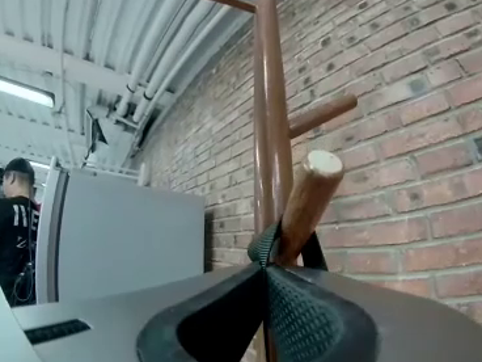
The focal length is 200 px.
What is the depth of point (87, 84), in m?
1.773
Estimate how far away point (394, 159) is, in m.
0.370
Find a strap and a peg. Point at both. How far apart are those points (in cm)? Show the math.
Strap: at (265, 248), depth ≈ 10.8 cm
Peg: at (307, 192), depth ≈ 9.2 cm
Gap across the image ≈ 4.0 cm
Depth gap = 10.8 - 9.2 = 1.6 cm
Straight-line distance = sqrt(gap across the image^2 + depth gap^2) = sqrt(4.0^2 + 1.6^2) = 4.3 cm
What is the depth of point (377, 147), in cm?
40.2
